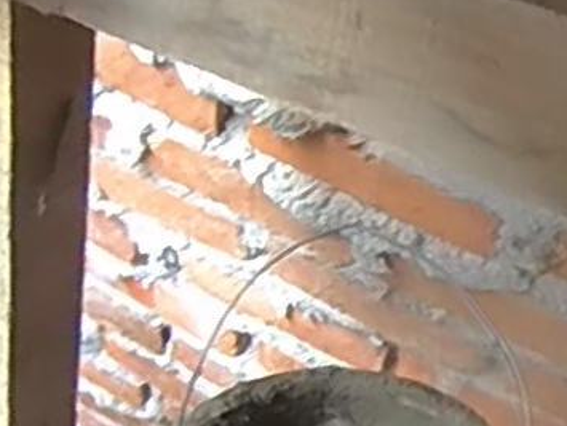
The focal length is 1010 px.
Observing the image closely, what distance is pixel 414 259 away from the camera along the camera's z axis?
728 millimetres

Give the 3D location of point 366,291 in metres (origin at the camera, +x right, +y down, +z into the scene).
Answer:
(0.065, 0.061, 0.792)

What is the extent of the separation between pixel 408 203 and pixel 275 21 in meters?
0.354

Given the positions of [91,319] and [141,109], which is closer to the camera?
[141,109]

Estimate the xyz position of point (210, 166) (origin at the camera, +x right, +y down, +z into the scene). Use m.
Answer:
(-0.058, -0.037, 0.806)

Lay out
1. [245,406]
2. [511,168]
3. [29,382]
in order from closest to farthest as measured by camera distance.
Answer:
[511,168] < [245,406] < [29,382]

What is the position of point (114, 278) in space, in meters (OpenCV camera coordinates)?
(-0.161, 0.062, 0.982)

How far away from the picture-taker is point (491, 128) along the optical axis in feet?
1.096

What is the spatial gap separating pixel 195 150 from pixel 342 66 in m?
0.456

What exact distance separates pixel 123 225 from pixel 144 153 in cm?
11.6

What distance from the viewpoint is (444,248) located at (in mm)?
703

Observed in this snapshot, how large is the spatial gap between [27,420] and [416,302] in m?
0.293

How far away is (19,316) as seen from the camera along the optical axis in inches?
23.03

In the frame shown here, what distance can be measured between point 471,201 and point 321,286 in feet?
0.663

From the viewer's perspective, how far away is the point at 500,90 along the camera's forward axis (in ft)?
1.070

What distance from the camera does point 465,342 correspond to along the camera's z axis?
0.774 meters

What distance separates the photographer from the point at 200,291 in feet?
3.073

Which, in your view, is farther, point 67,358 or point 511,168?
point 67,358

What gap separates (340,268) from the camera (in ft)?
2.572

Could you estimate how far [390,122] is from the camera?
1.163 ft

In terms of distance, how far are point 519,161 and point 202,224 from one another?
555mm

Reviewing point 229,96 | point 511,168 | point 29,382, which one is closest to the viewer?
point 511,168

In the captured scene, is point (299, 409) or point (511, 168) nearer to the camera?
point (511, 168)
